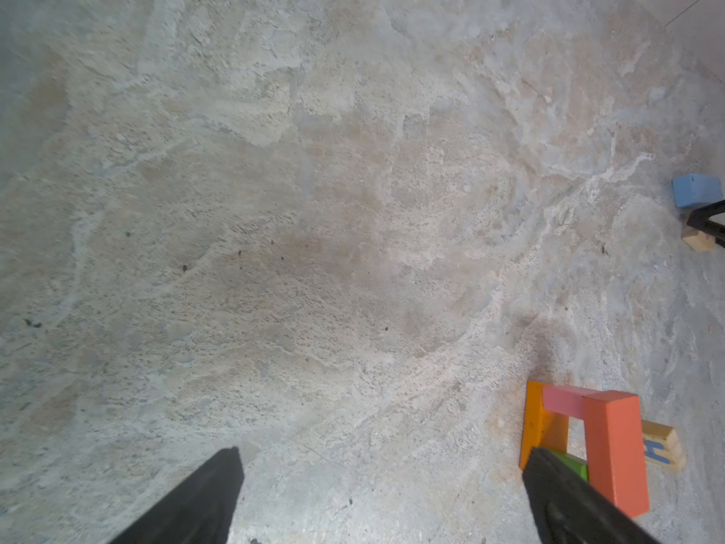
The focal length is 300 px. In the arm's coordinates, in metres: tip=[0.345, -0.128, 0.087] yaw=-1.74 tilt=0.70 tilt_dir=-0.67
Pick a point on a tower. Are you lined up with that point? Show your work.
Tower: at (589, 433)
Where the gripper would land if lowered vertically: (325, 408)
Error right in the image ~ 0.142 m
Error up in the image ~ -0.016 m
Image right, in the arm's axes = (cos(yaw), sin(yaw)) = (cos(-1.74), sin(-1.74)) = (-0.168, -0.986)
Image up, in the arm's axes = (-sin(yaw), cos(yaw)) = (0.986, -0.168)
Move = error right * image right + error up * image up = 0.142 * (-0.168, -0.986) + (-0.016) * (0.986, -0.168) = (-0.040, -0.137) m
Goal = tip + move = (0.345, -0.128) + (-0.040, -0.137) = (0.305, -0.265) m
Distance to move = sqrt((-0.040)**2 + (-0.137)**2) = 0.143 m
Lined up (within 0.02 m)? 0.143 >= 0.02, so no
